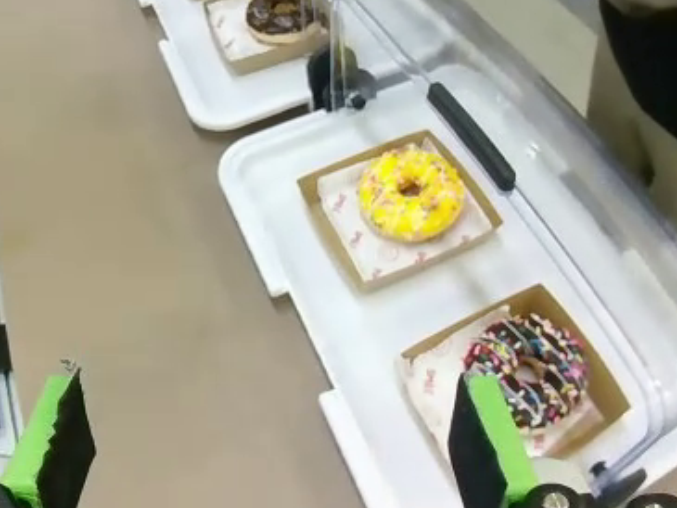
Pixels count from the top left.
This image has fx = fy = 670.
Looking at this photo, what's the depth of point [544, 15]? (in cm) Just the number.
216.7
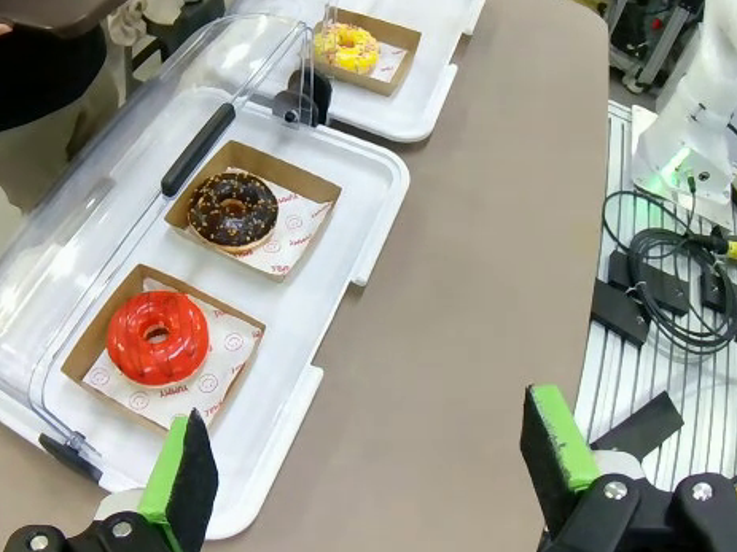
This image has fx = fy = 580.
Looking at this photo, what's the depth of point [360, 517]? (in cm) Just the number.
47.0
